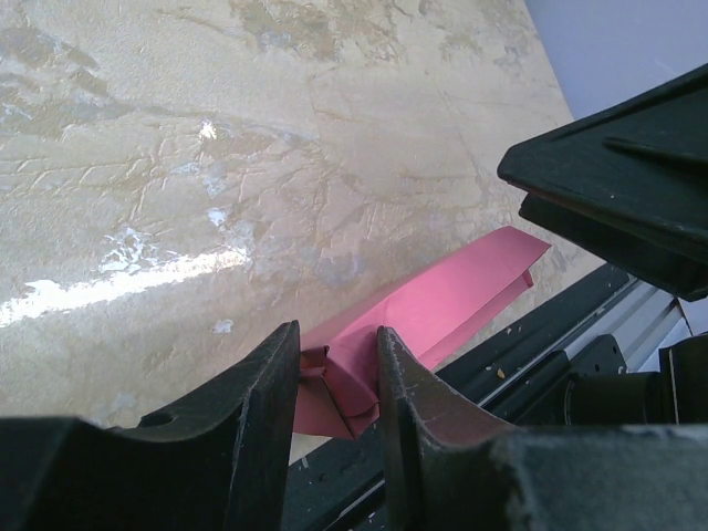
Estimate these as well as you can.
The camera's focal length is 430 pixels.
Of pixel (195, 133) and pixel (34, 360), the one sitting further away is pixel (195, 133).
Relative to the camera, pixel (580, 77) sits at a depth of 50.7 cm.
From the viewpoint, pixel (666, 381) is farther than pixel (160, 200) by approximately 5.4 cm.
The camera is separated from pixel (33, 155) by 17.1 cm.
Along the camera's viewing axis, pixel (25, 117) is 17.3 cm out.
